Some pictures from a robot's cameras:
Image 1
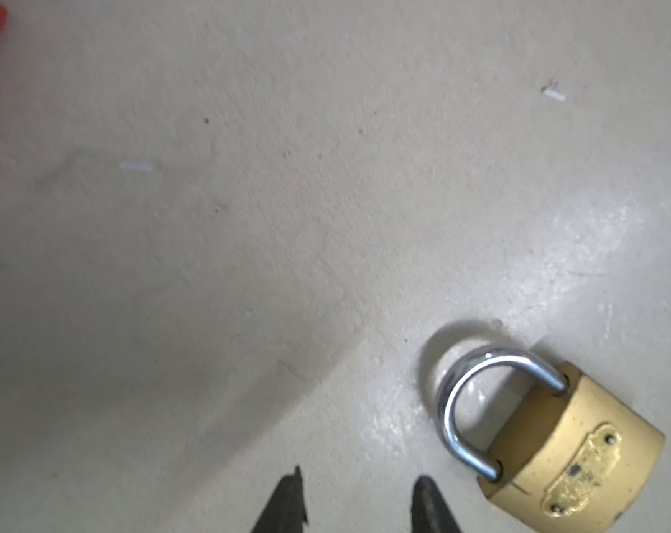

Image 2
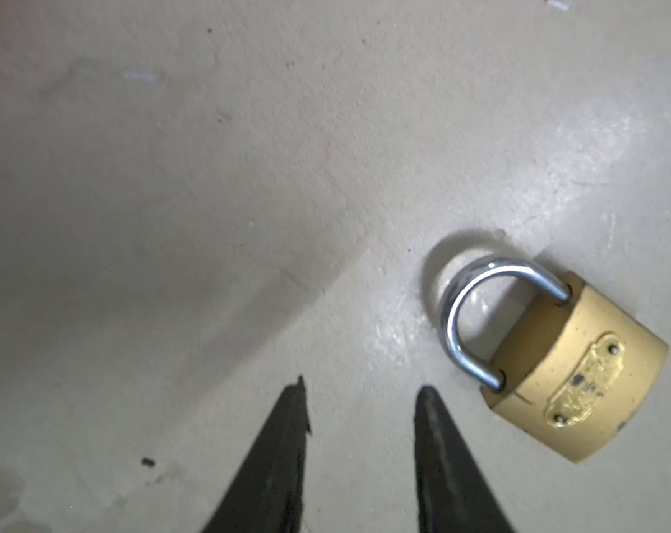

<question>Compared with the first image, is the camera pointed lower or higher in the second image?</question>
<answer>Lower.</answer>
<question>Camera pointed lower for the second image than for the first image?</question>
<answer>Yes.</answer>
